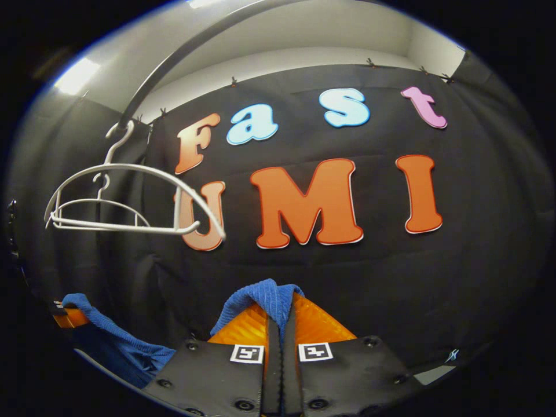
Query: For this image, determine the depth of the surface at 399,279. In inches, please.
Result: It's about 19.6 inches away.
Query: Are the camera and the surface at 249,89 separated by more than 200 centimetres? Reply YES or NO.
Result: NO.
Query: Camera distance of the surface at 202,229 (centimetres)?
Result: 79.1 centimetres from the camera.
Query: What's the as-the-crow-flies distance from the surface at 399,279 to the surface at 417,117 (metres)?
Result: They're about 0.742 metres apart.
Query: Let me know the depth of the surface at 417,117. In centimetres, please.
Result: The camera is 52.5 centimetres from the surface at 417,117.
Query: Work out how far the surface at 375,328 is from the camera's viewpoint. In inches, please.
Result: It's 19.2 inches away.
